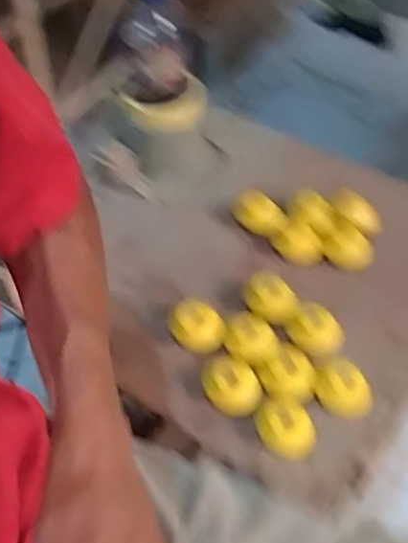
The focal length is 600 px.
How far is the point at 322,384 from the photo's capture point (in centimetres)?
55.0

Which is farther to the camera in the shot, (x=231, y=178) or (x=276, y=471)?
(x=231, y=178)

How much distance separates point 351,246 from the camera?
671mm

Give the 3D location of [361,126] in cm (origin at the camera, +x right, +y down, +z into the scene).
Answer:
(41.6, -38.0, 166.6)

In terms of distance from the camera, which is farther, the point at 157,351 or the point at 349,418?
the point at 157,351

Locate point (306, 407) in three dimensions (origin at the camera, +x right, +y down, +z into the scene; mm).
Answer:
(94, 126, 551)

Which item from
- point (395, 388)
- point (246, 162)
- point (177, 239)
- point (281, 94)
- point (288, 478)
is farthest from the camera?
point (281, 94)

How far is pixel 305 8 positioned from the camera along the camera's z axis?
2.15m

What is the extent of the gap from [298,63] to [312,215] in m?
1.42

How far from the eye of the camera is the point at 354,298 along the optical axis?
0.67 meters

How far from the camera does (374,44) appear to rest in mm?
1983

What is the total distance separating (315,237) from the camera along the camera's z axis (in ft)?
2.23

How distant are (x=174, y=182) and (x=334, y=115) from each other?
1.07 metres

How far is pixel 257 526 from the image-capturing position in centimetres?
46.9

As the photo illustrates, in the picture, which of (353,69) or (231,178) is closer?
(231,178)

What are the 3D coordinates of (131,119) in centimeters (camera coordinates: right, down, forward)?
(-9.1, -18.8, 76.3)

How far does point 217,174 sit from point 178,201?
100 mm

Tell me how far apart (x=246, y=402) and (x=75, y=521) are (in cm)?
31.9

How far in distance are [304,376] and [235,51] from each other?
1.50 meters

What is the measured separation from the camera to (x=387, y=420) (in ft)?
1.81

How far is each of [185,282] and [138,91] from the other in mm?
239

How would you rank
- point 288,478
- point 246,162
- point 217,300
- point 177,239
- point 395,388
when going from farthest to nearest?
1. point 246,162
2. point 177,239
3. point 217,300
4. point 395,388
5. point 288,478

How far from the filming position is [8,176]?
30.2cm
